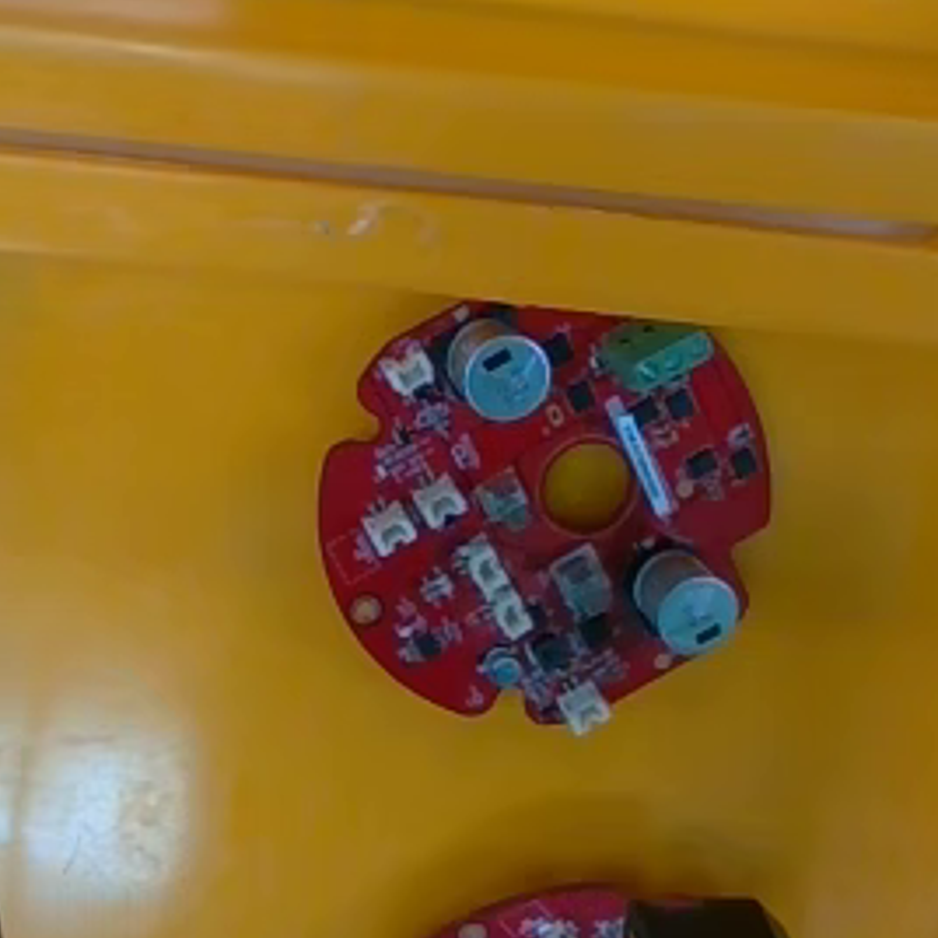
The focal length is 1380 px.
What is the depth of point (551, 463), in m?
0.271
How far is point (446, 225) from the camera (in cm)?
19.8
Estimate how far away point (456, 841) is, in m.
0.304
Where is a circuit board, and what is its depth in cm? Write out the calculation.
Position in the image: (446, 547)
Edges: (324, 487), (737, 542)
Size in pixels = sqrt((737 - 324)^2 + (542 - 487)^2) = 417 px
True size: about 8.6 cm
Distance = focal length * true size / size in pixels = 1380 * 8.6 / 417 = 28.5 cm
